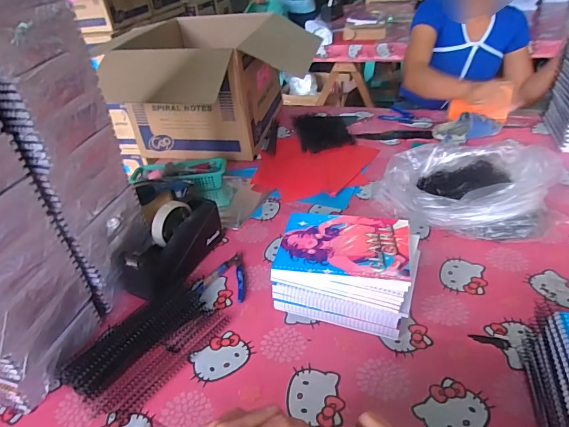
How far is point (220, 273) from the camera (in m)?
0.695
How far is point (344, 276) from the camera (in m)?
0.582
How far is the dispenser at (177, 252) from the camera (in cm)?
70.4
